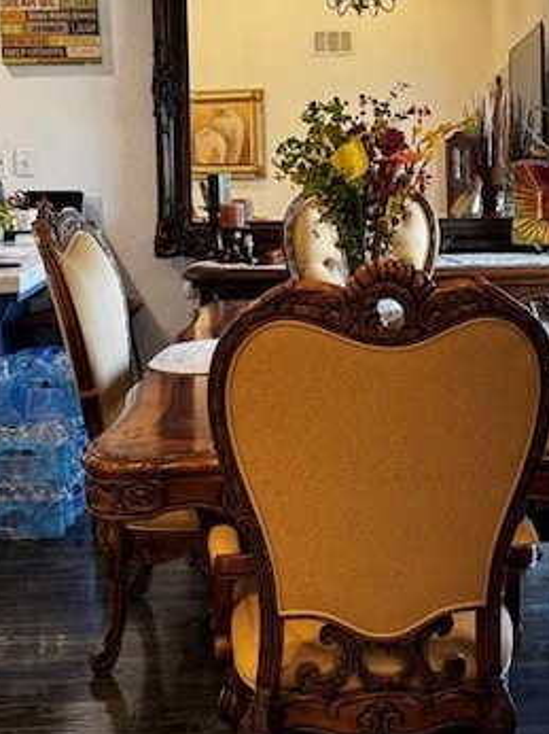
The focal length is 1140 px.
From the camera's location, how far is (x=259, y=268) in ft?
15.1

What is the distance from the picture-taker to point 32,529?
4.01 meters

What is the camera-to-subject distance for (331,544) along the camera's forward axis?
1.93m

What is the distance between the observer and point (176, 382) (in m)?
2.77

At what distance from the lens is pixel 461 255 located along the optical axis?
477cm

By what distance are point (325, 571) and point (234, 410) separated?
1.09 ft

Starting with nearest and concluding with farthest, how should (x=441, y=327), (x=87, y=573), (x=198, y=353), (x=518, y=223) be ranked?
(x=441, y=327) < (x=198, y=353) < (x=87, y=573) < (x=518, y=223)

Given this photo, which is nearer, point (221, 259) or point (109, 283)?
point (109, 283)

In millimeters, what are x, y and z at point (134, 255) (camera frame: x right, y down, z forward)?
(-582, -478, 4888)

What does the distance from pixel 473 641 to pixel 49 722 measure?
3.83 ft

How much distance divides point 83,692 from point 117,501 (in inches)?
35.2

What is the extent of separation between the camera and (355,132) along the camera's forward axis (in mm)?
2694

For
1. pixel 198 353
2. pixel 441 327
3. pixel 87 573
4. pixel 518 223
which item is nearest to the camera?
pixel 441 327

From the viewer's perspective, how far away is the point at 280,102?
4703 millimetres

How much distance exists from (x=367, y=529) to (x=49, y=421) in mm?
2280

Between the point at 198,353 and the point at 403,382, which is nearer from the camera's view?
the point at 403,382

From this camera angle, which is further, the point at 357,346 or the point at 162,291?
the point at 162,291

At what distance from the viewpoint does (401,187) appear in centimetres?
270

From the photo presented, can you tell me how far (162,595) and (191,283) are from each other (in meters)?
1.57

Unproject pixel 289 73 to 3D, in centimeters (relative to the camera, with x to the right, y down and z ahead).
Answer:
(6, -123, 468)

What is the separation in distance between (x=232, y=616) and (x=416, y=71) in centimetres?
298

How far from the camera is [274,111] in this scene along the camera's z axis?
4.71 meters

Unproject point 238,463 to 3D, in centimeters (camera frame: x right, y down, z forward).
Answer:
(-5, 15, 189)
